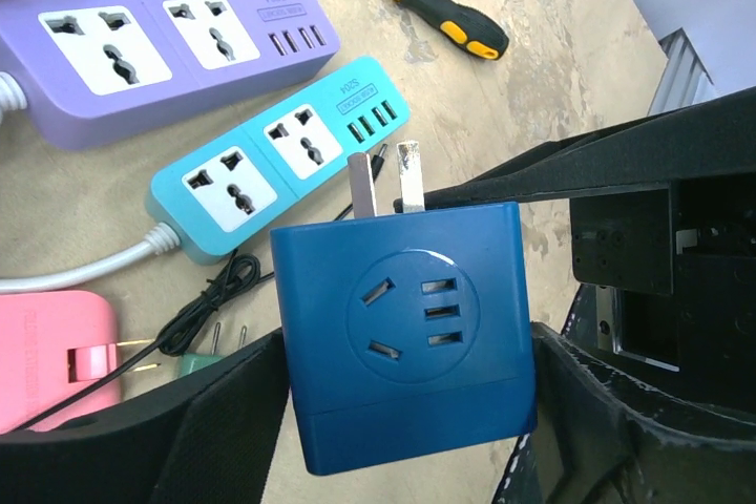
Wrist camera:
The forward offset of the screwdriver at (x=474, y=32) from the gripper's fingertips along the gripper's pointing direction is 28.8 cm.
Right now, the pink adapter at (x=50, y=330) is 16.0 cm from the gripper tips.
The blue socket block at (x=402, y=298) lies roughly 4.5 cm from the fingertips.
Measured at the fingertips, my distance to the purple power strip at (x=122, y=67) is 16.6 cm.
